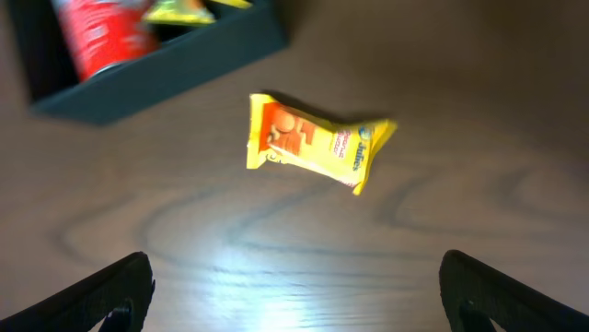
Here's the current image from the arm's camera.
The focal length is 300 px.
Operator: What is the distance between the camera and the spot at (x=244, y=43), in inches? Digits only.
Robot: 9.2
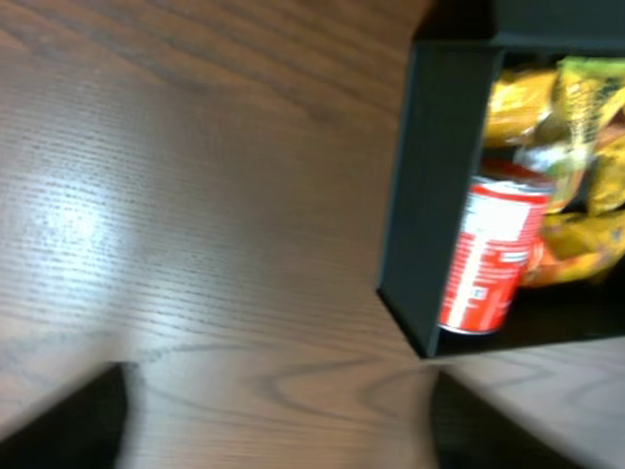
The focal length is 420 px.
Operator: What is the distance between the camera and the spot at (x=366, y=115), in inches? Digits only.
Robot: 11.0
